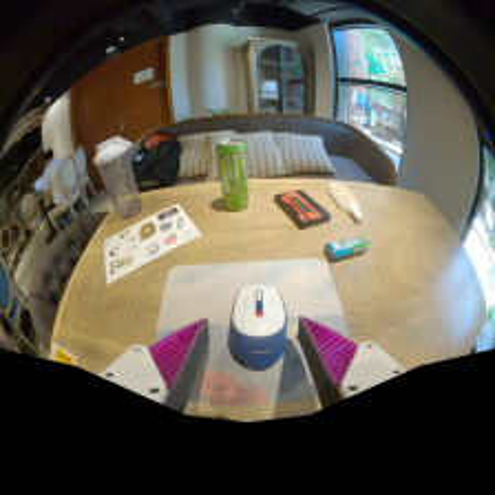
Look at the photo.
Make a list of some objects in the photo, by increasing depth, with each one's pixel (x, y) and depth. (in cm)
- blue and white computer mouse: [259, 314]; 20.0 cm
- mouse pad: [193, 292]; 27.6 cm
- green and blue cylindrical pack: [339, 250]; 29.9 cm
- clear plastic bottle: [113, 155]; 31.5 cm
- green drink can: [230, 153]; 33.2 cm
- white sticker sheet: [171, 228]; 39.0 cm
- black and red cassette tape: [299, 206]; 40.6 cm
- black backpack: [155, 164]; 106.6 cm
- striped pillow: [264, 160]; 106.9 cm
- striped pillow: [299, 153]; 108.9 cm
- striped pillow: [195, 155]; 115.6 cm
- grey sofa: [352, 153]; 119.1 cm

